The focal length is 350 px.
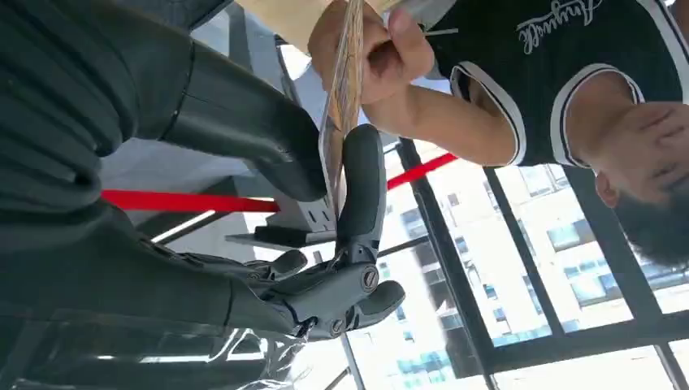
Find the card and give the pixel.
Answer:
(345, 89)

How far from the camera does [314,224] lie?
120.1cm
